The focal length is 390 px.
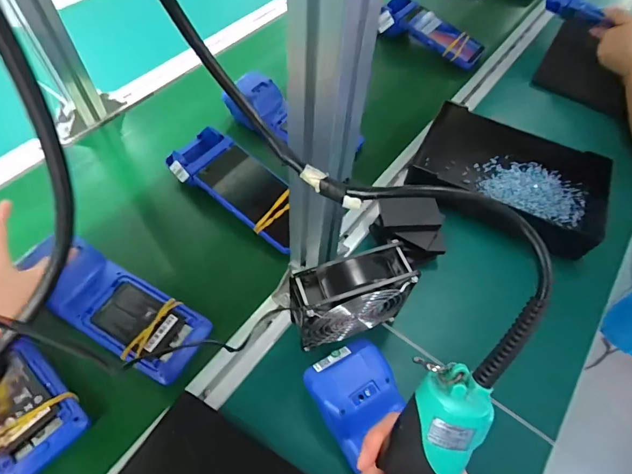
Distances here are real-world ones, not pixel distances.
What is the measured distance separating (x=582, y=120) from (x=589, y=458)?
1.20m

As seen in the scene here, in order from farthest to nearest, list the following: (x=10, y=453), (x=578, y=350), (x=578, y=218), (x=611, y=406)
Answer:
(x=611, y=406) > (x=578, y=218) > (x=578, y=350) > (x=10, y=453)

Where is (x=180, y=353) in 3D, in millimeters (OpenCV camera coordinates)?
(-147, 126, 422)

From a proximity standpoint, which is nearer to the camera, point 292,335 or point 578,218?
point 292,335

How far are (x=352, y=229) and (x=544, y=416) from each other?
0.31 meters

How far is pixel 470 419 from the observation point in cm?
21.0

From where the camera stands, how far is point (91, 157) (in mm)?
638

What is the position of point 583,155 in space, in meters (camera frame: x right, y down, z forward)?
(0.382, -0.115, 0.563)

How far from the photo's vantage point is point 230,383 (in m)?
0.42

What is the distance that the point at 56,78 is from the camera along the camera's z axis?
543mm

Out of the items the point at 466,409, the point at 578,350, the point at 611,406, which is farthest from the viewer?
the point at 611,406

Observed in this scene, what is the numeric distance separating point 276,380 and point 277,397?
18 millimetres

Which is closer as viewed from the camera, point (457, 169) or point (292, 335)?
point (292, 335)

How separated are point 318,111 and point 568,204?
1.522ft

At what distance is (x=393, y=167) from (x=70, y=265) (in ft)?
1.45

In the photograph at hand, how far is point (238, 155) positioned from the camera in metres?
0.55

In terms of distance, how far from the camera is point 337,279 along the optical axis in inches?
15.38

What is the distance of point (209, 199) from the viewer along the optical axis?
1.726ft

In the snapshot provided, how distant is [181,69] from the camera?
67.6 centimetres

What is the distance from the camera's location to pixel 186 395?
0.40m

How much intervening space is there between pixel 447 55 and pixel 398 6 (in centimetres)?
13.4

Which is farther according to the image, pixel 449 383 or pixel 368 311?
pixel 368 311

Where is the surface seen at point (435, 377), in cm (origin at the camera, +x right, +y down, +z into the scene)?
(6.8, 8.1, 22.3)
